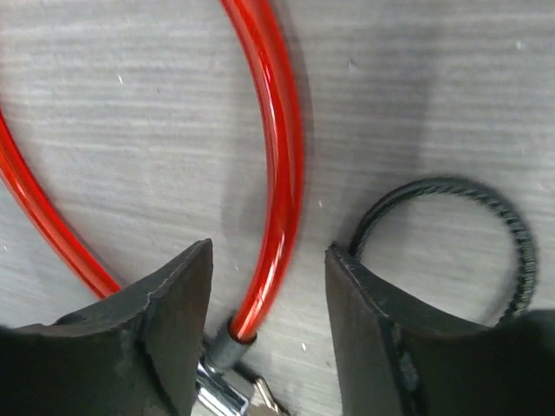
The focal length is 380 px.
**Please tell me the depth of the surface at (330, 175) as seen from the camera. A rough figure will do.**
about 0.14 m

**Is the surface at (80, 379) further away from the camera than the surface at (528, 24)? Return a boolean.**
false

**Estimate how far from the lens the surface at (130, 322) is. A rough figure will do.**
about 0.07 m

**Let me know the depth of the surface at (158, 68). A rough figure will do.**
about 0.15 m

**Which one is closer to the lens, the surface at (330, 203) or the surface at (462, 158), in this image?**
the surface at (462, 158)

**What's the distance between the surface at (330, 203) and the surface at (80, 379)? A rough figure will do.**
about 0.11 m

